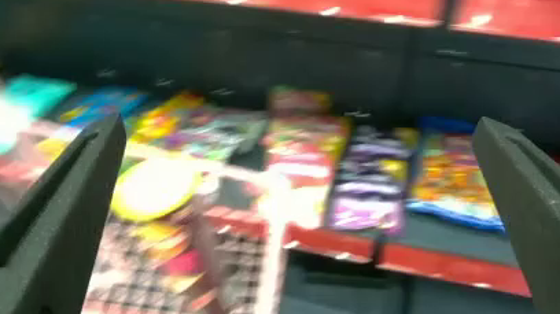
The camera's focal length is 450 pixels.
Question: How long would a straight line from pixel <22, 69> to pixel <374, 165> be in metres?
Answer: approx 0.870 meters

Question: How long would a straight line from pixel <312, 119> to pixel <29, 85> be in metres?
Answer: approx 0.635 meters

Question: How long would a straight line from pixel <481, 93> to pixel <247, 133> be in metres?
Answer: approx 0.445 meters

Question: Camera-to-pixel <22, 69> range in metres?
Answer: The depth is 1.066 meters.

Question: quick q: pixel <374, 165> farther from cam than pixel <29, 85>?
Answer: No.

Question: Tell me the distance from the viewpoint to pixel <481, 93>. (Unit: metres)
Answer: It's 0.831 meters away.

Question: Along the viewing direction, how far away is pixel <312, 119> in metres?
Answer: Looks like 0.905 meters.

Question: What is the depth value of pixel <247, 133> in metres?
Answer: Somewhere near 0.880 meters.

